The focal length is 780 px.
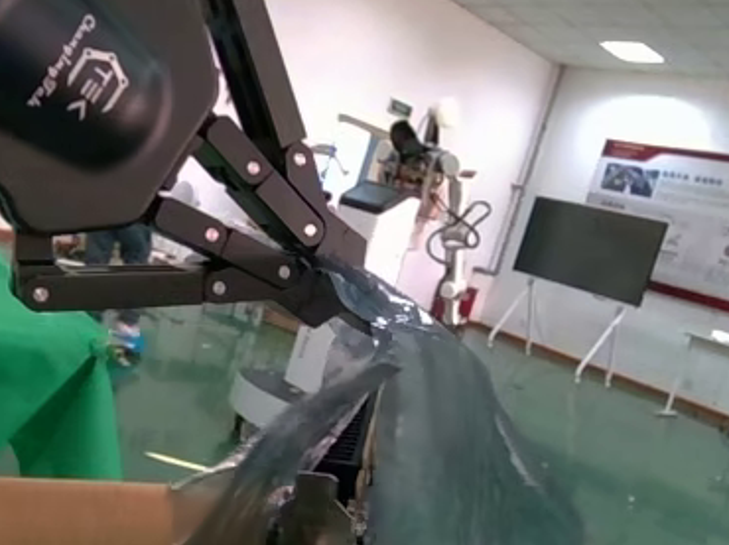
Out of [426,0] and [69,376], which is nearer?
[69,376]

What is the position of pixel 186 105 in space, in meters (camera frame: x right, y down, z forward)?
(-0.050, -0.047, 0.212)

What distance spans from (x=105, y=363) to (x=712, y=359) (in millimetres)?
6459

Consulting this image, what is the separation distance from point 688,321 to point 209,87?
24.336ft

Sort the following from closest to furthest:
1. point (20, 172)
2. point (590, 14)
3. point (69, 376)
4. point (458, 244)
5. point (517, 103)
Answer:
point (20, 172) < point (69, 376) < point (458, 244) < point (590, 14) < point (517, 103)

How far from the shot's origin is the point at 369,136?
744.6 centimetres

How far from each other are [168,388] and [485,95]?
5.539m

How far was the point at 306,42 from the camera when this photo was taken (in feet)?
22.506

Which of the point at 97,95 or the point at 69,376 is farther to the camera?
the point at 69,376

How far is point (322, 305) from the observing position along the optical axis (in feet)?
0.815

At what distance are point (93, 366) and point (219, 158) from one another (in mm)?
1202

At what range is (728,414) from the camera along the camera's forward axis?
6697 mm

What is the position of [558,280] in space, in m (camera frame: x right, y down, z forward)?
(1.770, 0.078, 7.409)

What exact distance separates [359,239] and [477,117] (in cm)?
811.1

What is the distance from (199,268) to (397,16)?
24.803ft

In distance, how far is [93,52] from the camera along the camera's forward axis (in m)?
0.189

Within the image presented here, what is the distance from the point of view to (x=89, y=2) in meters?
0.188

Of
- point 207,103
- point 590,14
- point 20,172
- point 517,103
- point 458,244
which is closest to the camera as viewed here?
point 20,172

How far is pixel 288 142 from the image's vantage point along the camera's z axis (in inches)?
9.28

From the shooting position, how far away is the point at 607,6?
22.819 ft

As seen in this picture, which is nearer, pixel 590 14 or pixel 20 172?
pixel 20 172

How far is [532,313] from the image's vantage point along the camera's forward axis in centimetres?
765.4

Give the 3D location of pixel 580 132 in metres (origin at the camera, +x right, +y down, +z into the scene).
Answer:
(2.121, -1.389, 8.051)
